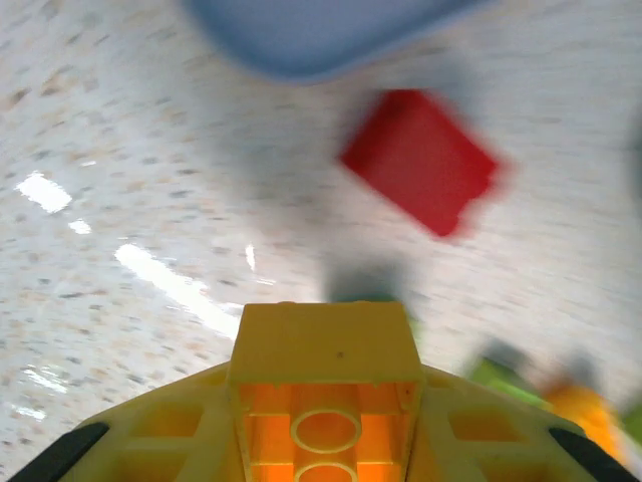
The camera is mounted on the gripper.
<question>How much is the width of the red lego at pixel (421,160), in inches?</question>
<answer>That'd be about 1.1 inches.</answer>
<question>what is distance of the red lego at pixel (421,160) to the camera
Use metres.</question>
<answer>Around 0.113 metres.</answer>
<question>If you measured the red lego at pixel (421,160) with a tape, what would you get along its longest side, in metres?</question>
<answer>About 0.046 metres.</answer>
